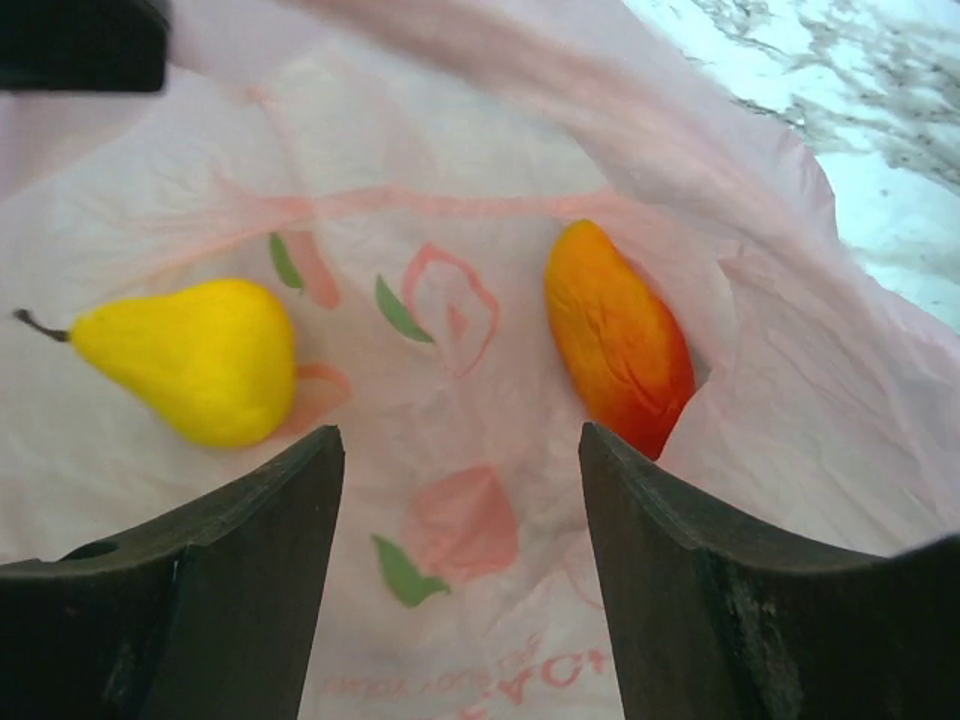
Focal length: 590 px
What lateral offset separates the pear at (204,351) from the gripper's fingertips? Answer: 108 mm to the left
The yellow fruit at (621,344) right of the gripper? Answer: yes
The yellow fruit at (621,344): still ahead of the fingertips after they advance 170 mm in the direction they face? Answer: no
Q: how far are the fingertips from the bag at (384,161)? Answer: approx. 250 mm
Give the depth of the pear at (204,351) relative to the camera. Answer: approx. 241 mm
